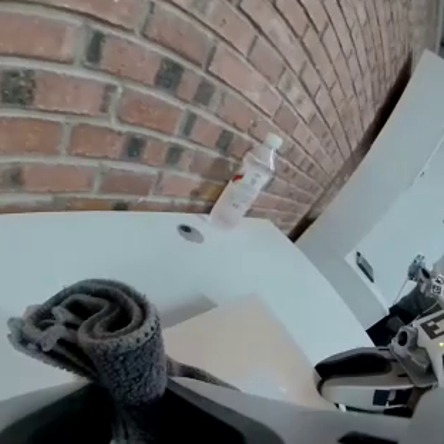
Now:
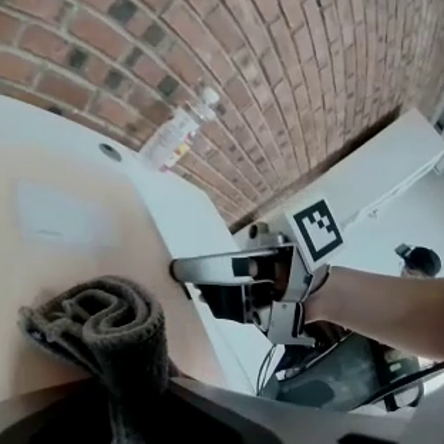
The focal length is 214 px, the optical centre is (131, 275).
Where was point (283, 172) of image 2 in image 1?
[330, 167]
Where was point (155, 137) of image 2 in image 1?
[224, 197]
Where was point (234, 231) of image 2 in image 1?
[295, 237]
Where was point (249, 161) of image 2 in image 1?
[301, 173]
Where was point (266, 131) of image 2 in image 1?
[313, 140]
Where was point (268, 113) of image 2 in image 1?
[312, 123]
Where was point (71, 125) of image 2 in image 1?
[145, 219]
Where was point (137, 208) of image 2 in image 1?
[277, 333]
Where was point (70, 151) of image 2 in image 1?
[165, 259]
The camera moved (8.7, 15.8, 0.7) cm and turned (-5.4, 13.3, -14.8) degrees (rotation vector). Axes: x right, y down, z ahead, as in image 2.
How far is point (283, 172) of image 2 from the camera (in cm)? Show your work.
Match in image 1: (330, 167)
Lens distortion: too large to triangulate
Depth ~ 84.8 cm
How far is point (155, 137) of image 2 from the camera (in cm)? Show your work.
Match in image 1: (224, 197)
Lens distortion: too large to triangulate
Depth ~ 44.0 cm
